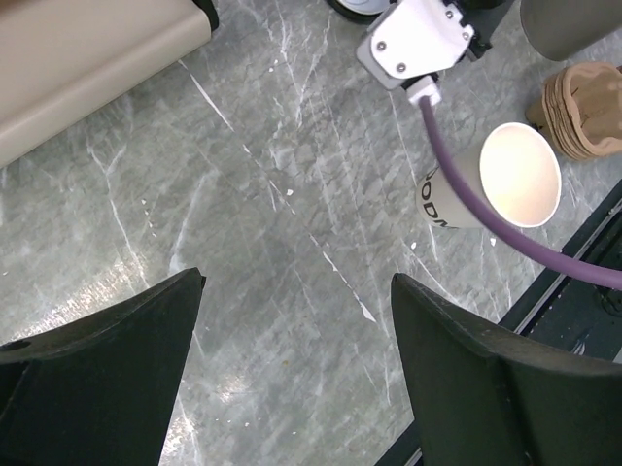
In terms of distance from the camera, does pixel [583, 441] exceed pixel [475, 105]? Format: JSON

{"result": false}

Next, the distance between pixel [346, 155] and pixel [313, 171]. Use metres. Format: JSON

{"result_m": 0.040}

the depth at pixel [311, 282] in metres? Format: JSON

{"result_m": 0.358}

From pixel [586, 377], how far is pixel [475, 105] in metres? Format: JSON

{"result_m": 0.466}

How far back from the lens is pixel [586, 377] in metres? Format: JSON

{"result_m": 0.045}

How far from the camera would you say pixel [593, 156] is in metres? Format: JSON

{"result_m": 0.412}

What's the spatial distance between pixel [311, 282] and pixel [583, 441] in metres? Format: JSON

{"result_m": 0.310}

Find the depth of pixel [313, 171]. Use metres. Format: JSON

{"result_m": 0.371}

